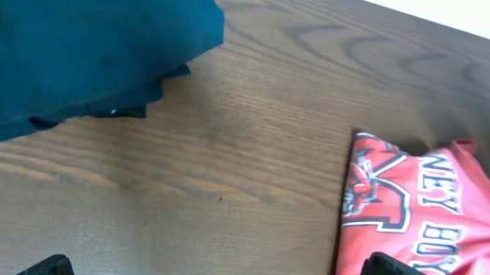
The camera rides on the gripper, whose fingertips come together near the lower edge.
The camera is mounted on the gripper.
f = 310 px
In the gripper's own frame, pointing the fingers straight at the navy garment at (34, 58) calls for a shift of 13.3 centimeters left and 4.2 centimeters up.
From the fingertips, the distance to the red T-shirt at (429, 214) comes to 35.7 centimeters.
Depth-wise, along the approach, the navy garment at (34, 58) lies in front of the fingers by 15.9 centimeters.
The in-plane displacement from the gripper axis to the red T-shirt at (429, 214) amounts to 24.5 centimeters right and 13.8 centimeters down.
